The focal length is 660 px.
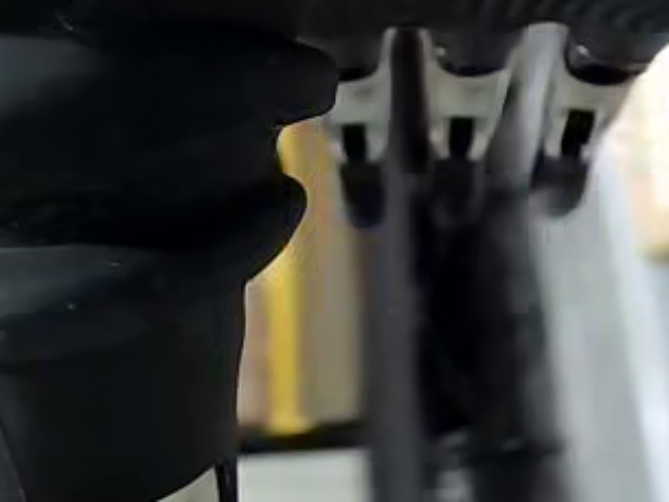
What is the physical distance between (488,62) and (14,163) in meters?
0.087

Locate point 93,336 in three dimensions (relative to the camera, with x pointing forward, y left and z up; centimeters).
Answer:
(6.3, 2.3, -0.8)

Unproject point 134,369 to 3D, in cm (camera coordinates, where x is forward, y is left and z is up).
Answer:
(6.8, 2.0, -1.2)

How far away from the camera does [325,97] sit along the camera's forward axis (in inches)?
2.83

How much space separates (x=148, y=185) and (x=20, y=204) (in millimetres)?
10

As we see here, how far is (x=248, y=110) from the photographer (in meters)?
0.063

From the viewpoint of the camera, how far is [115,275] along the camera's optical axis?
0.062 metres

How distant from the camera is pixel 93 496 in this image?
73 millimetres

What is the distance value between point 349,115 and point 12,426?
0.277 ft

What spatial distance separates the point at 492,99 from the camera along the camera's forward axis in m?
0.131

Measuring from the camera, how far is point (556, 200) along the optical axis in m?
0.168

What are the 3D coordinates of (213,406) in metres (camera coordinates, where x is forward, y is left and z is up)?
(0.079, 0.014, -0.019)

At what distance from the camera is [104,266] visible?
0.061m

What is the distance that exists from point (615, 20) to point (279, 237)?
0.188ft

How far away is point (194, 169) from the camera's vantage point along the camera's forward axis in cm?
6.2

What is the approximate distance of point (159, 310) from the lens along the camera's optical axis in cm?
6.6
